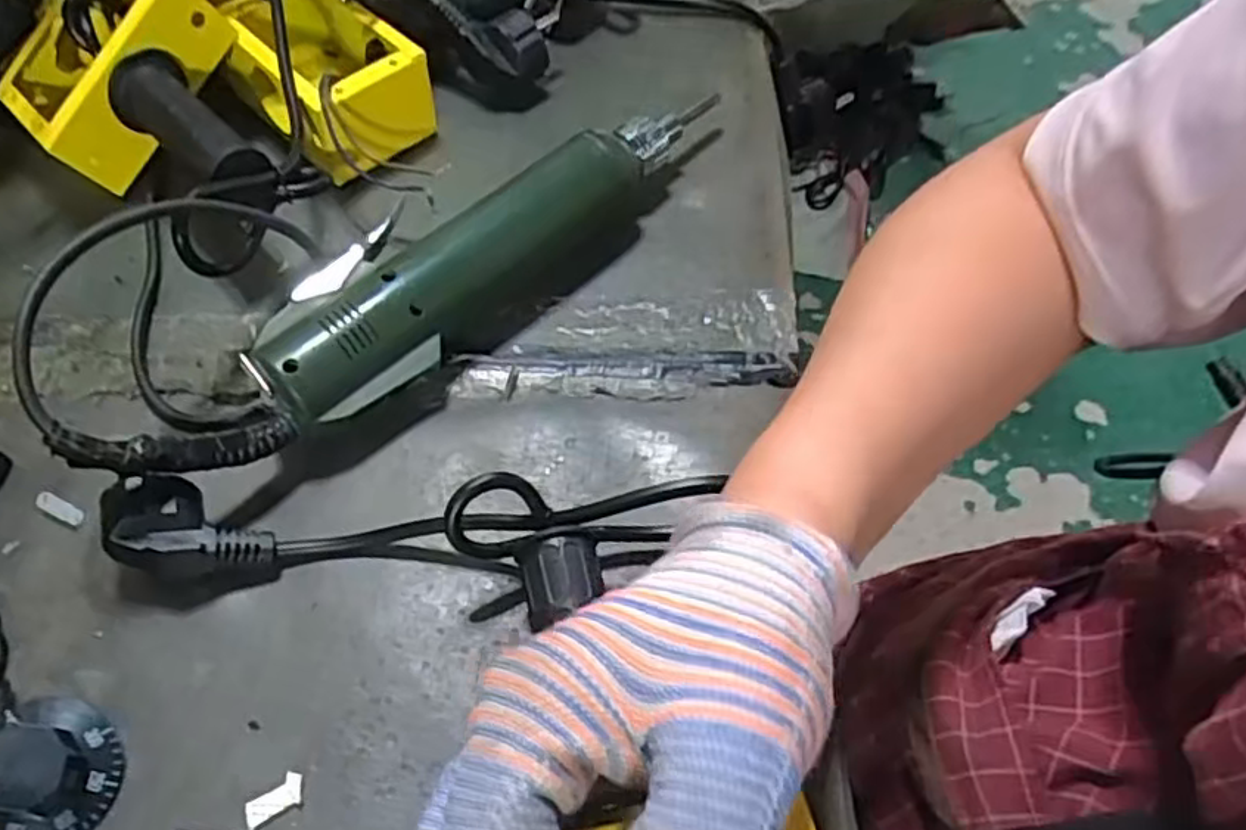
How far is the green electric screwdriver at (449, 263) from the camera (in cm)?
37.1
